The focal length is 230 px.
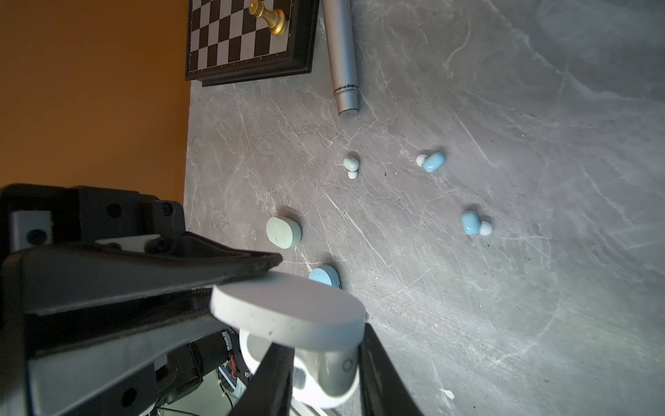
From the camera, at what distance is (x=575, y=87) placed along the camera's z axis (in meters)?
0.18

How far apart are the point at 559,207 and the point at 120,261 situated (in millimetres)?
286

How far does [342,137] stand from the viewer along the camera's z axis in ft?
1.02

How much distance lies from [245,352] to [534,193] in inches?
9.73

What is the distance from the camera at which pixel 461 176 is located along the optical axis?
232 millimetres

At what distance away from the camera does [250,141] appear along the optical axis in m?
0.43

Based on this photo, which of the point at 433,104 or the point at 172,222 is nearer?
the point at 172,222

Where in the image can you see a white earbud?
(336,371)

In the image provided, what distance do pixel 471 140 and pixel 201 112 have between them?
53.6cm

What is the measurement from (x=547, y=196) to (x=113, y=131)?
739 mm

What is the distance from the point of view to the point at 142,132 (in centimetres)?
55.2

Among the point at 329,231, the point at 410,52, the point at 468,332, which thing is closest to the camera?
the point at 468,332

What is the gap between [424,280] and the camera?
25.6 cm

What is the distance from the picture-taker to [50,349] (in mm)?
74

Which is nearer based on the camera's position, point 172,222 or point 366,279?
point 172,222

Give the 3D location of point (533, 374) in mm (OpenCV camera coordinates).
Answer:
(184, 143, 205)

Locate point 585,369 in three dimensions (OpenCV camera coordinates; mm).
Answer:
(208, 126, 186)

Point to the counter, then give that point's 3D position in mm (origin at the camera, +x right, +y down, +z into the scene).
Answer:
(504, 288), at (166, 75, 214)

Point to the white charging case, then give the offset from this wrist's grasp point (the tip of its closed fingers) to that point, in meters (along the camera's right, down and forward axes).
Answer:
[316,398], offset (-0.002, 0.027, 0.004)

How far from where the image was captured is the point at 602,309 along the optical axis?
180 millimetres
